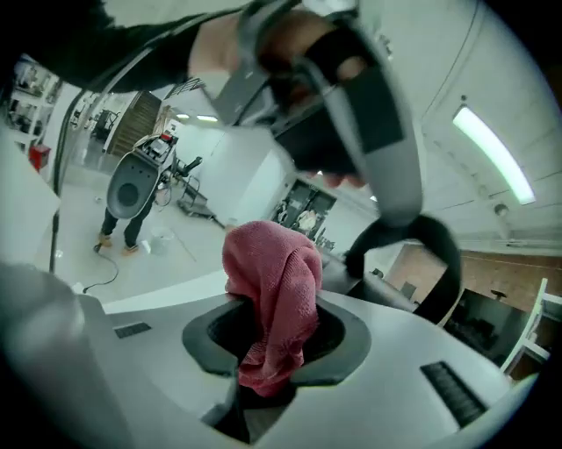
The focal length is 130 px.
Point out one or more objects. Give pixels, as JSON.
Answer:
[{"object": "cloth", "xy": [274, 299]}]

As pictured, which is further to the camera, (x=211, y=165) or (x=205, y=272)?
(x=211, y=165)

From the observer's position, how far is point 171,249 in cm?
153.0

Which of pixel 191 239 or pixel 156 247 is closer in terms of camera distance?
pixel 156 247

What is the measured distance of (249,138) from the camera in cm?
332.2

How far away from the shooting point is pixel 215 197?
3.48 meters

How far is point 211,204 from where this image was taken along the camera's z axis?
3511 mm

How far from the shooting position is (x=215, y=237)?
8.744 feet

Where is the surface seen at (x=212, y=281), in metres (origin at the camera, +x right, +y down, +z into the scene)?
(-0.301, 0.274, 0.548)

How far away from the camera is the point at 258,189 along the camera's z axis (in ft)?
12.07

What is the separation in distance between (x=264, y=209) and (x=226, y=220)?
1.59 meters

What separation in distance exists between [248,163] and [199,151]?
2.25m

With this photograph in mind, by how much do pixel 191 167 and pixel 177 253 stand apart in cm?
309.5

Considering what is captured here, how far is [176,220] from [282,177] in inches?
134.33

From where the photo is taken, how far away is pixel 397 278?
3.13 metres

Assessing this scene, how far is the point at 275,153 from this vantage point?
3.37 m

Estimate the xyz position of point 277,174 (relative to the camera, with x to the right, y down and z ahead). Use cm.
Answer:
(-1.2, -152.1, 408.0)

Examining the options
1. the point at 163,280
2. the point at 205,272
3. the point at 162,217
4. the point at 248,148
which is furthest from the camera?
the point at 248,148
